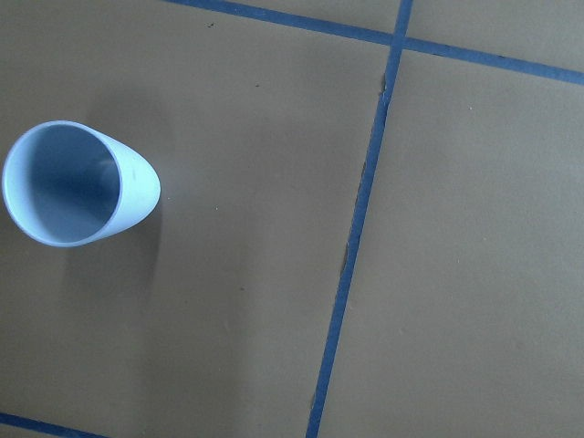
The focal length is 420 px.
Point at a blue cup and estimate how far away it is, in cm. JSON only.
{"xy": [78, 187], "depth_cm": 34.6}
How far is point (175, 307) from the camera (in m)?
0.373
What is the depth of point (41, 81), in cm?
36.8
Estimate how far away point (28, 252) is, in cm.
37.5
